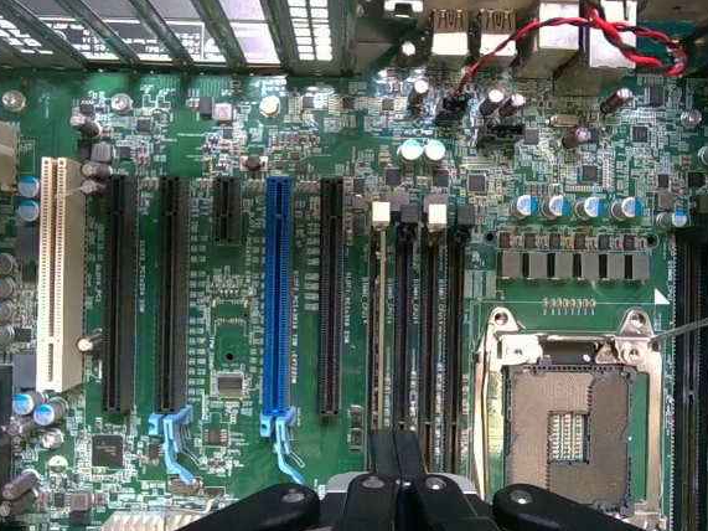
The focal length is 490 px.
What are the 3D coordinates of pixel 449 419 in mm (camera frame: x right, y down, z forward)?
(38, 61, 194)

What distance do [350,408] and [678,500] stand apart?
0.14 metres

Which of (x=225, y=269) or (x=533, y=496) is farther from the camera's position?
(x=225, y=269)

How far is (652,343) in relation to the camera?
0.642 ft

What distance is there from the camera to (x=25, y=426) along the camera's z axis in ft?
0.61

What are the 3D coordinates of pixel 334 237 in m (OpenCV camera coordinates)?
(-0.008, -0.011, 0.192)

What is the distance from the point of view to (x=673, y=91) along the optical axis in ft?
0.65

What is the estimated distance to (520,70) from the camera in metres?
0.19

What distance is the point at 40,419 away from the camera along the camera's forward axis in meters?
0.18

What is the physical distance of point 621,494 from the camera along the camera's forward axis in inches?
7.69

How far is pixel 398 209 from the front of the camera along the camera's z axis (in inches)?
7.58

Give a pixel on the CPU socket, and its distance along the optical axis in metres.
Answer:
(569, 423), 0.195 metres

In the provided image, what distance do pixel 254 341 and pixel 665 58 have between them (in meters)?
0.20

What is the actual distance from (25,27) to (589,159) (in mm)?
212

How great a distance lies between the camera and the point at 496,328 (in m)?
0.20

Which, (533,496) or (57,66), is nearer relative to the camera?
(533,496)

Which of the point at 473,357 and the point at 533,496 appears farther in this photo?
the point at 473,357

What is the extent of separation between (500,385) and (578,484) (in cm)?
5.1
